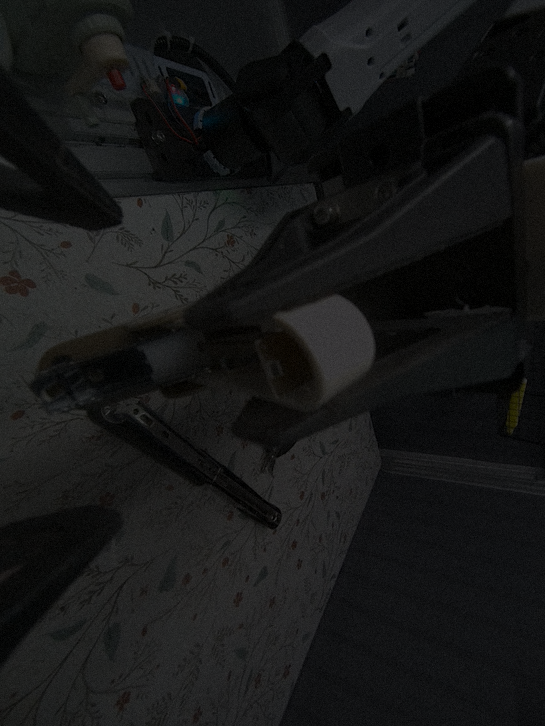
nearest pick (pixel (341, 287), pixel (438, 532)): Pixel (341, 287)
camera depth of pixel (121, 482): 10.9 inches
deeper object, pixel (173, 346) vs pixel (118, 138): Pixel (118, 138)
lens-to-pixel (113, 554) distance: 10.6 inches
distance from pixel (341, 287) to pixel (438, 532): 31.4 inches
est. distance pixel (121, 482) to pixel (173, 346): 9.1 inches
